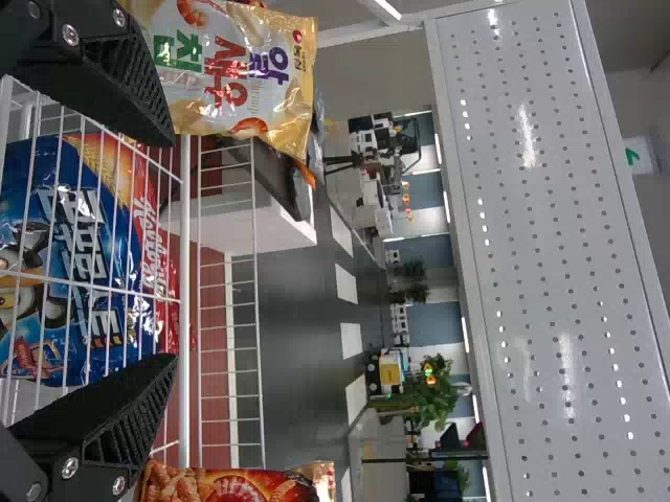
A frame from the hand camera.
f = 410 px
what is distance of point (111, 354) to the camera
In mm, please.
Maybe 452 millimeters.
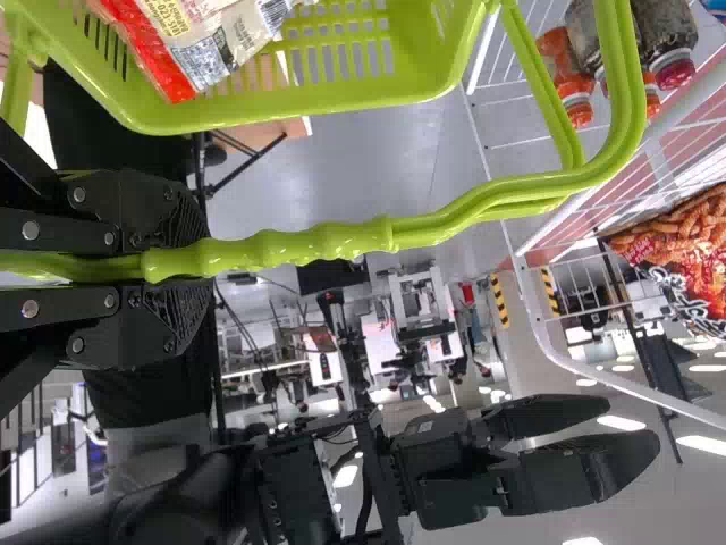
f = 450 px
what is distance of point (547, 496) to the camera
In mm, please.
Maybe 243 millimeters.
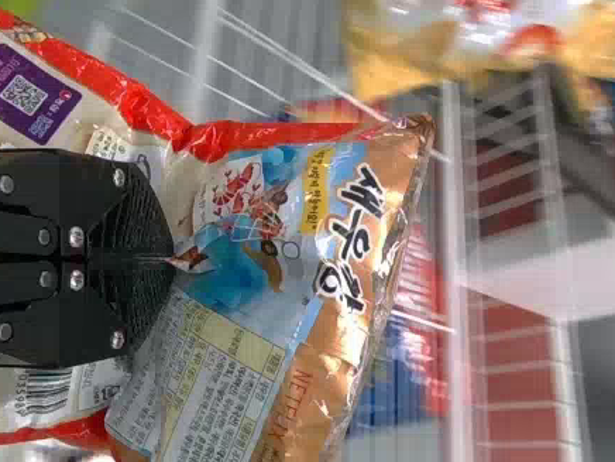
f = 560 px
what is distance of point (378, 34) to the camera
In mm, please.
Maybe 434 millimeters.
